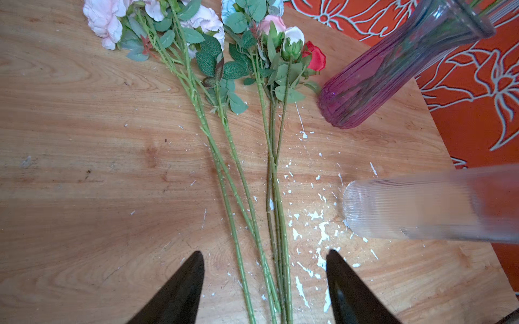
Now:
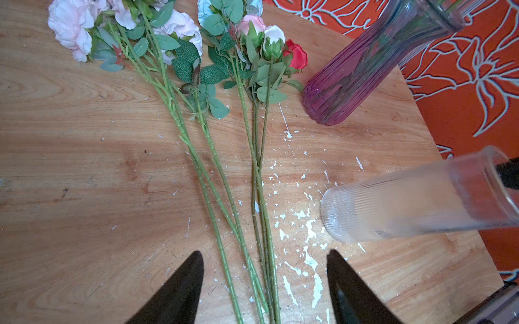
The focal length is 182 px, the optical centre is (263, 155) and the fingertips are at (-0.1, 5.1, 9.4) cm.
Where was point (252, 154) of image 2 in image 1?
[269, 150]
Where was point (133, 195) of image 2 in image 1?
[152, 182]
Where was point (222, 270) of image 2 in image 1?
[235, 265]
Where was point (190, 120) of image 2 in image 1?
[211, 112]
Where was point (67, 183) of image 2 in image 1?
[90, 165]
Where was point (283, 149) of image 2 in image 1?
[298, 148]
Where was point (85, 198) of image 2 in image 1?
[106, 181]
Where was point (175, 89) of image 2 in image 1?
[197, 81]
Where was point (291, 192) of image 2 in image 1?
[305, 192]
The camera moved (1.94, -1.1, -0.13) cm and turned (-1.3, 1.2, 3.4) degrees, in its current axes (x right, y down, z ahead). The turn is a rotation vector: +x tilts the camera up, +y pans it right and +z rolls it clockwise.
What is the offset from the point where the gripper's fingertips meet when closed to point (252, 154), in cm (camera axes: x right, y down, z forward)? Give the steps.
In image 1: (269, 150)
Lens distortion: small
Without the rotation = (269, 150) rotated by (1.3, -1.2, -3.4) degrees = (265, 146)
Shift in x = 265 − 252 = 13 px
Pixels from centre = 265 − 263 = 2 px
Depth = (focal length × move right − pixels from centre × move ahead) / shift = (182 × 1.94 − 2 × (-0.13)) / 13 = (353.08 − (-0.26)) / 13 = 353.34 / 13 = 27.2 cm
Right of the camera = (x − centre x) × depth / focal length = (252 − 263) × 27.2 / 182 = -1.6 cm
Down from the camera = (y − centre y) × depth / focal length = (154 − 155) × 27.2 / 182 = -0.1 cm
From the fingertips = (right, down, depth) − fingertips = (-1.6, -0.1, 27.2) − (-0.1, 5.1, 9.4) = (-1.5, -5.2, 17.8) cm
Would closing now pinch that exact spot? no
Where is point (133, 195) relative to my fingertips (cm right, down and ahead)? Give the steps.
In image 1: (152, 182)
Lens distortion: small
Without the rotation = (152, 182) rotated by (1.3, -1.2, -3.4) degrees = (149, 185)
Shift in x = 149 − 133 = 16 px
Pixels from centre = 149 − 263 = -114 px
Depth = (focal length × move right − pixels from centre × move ahead) / shift = (182 × 1.94 − (-114) × (-0.13)) / 16 = (353.08 − 14.82) / 16 = 338.26 / 16 = 21.1 cm
Right of the camera ≈ -15.2 cm
Down from the camera ≈ 4.3 cm
From the fingertips = (right, down, depth) − fingertips = (-15.2, 4.3, 21.1) − (-0.1, 5.1, 9.4) = (-15.1, -0.8, 11.7) cm
Would closing now pinch that exact spot? no
